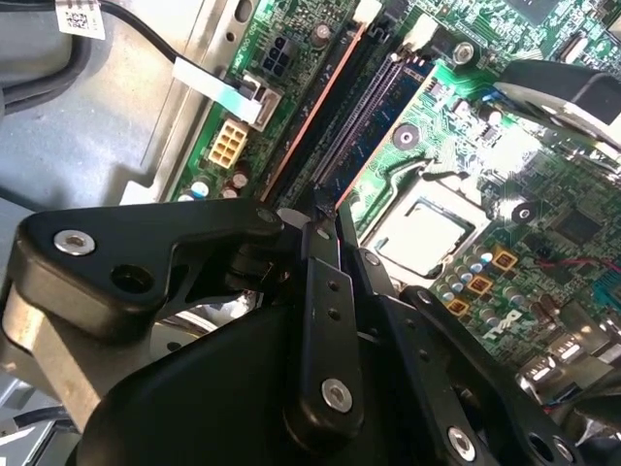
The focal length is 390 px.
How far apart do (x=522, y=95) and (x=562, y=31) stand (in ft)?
0.17

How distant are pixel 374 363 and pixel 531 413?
0.117 feet

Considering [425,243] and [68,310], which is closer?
[68,310]

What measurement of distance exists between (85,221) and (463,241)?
0.561ft

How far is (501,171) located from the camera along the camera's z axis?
7.11 inches

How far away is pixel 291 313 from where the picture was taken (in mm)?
88

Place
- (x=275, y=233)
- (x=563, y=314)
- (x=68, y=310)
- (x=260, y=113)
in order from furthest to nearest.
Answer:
(x=563, y=314) > (x=260, y=113) > (x=275, y=233) > (x=68, y=310)

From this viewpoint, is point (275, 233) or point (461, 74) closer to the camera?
point (275, 233)

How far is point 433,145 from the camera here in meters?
0.17

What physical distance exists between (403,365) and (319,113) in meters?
0.11

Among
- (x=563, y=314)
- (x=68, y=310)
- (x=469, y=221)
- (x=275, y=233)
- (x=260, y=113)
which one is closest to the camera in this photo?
(x=68, y=310)

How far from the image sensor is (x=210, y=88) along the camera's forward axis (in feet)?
0.47

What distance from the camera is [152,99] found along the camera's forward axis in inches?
7.04

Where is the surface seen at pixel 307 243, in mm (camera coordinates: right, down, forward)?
(-1, 3, 115)

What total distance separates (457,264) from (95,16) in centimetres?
19.1

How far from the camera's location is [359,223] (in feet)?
0.63

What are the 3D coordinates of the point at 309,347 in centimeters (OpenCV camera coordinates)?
(0.0, 2.1, 7.1)

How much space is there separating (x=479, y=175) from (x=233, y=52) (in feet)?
0.41

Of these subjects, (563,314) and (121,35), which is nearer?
(121,35)

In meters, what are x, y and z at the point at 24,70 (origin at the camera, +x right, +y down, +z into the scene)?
(-0.128, -0.073, 0.170)

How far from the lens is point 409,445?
0.218 feet

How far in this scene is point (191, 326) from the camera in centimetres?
23.1

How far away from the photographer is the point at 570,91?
102 mm
